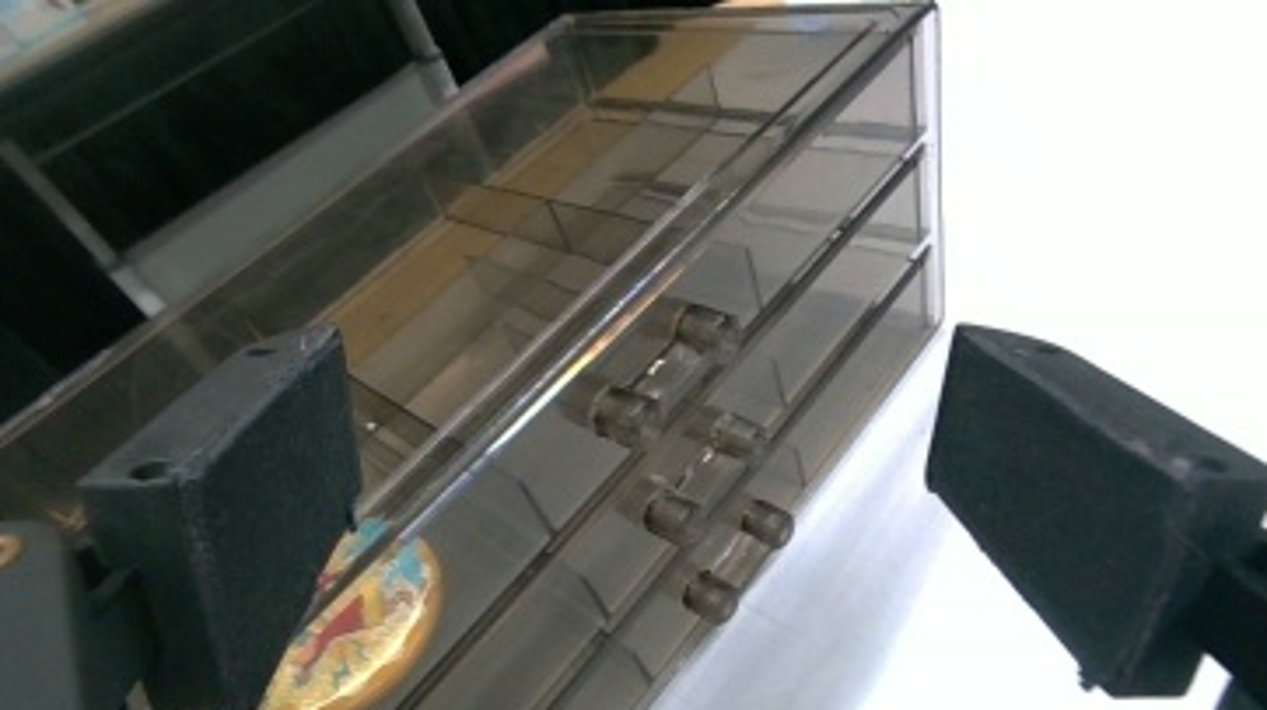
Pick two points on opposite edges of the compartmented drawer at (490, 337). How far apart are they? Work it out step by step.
Physical size ≈ 16.8 cm
Edge pixels: (372, 175), (707, 632)
Size in pixels = sqrt((707 - 372)^2 + (632 - 175)^2) = 567 px
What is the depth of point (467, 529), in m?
0.137
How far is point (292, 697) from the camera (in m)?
0.123
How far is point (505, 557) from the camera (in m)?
0.145
